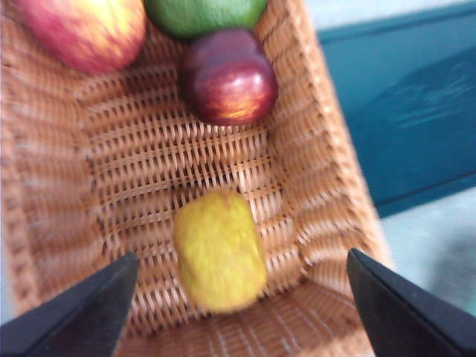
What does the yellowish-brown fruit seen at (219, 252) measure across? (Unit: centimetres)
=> It measures about 4.8 cm.
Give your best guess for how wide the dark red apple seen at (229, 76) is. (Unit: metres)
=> I'd put it at 0.060 m.
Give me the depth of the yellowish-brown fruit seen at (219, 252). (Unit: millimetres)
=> It's roughly 187 mm from the lens.
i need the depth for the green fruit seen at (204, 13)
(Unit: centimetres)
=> 21.9 cm.
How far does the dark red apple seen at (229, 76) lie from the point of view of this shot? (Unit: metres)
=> 0.202 m.
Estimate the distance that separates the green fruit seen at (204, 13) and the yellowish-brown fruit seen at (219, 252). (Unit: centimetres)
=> 15.2 cm
